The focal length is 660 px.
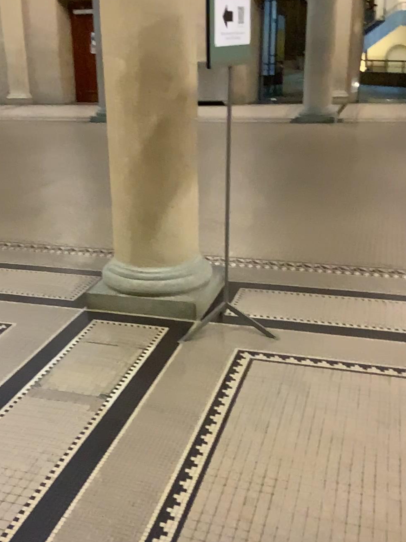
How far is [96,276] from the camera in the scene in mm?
4533

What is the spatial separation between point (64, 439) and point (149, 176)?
1696 mm

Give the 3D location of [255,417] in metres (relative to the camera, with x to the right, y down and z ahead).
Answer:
(0.23, 0.64, 2.90)

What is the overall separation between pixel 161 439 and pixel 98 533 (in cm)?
60

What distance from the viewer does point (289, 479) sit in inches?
97.6

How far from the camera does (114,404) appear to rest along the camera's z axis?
3.00 m

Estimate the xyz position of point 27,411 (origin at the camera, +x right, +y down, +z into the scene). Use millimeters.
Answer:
(-798, 636, 2950)

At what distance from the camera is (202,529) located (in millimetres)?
2217

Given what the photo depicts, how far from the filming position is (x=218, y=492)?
2.41m

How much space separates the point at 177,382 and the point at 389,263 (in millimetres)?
2100

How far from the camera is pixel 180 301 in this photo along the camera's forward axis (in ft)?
13.1

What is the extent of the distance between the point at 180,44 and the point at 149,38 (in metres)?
0.19

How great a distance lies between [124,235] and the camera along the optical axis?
398 centimetres

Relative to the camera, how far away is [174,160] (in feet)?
12.6

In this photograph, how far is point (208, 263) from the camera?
4665 mm

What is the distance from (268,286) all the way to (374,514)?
2229 millimetres

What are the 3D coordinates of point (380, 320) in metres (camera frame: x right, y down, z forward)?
(1.01, 0.28, 3.85)
